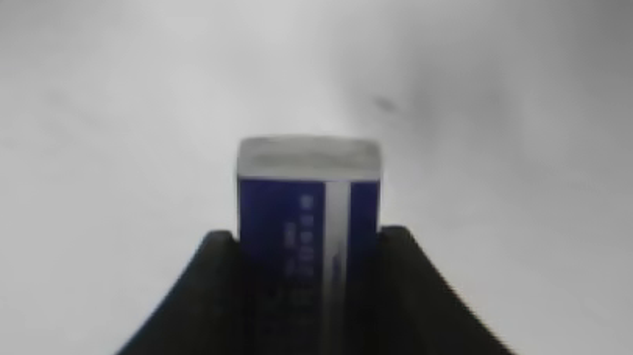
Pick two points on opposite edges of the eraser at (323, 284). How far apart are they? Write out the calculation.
Physical size ≈ 1.6 cm
Edges: (248, 284), (367, 284)
Size in pixels = 367 − 248 = 119 px
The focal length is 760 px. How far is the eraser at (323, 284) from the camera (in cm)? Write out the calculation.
Distance from the camera = focal length × physical size ÷ size in pixels = 760 × 1.6 ÷ 119 = 10.2 cm
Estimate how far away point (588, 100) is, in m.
0.166
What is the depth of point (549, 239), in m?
0.177
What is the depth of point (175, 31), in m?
0.169
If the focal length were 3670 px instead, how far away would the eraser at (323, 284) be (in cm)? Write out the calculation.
Distance from the camera = focal length × physical size ÷ size in pixels = 3670 × 1.6 ÷ 119 = 49.3 cm
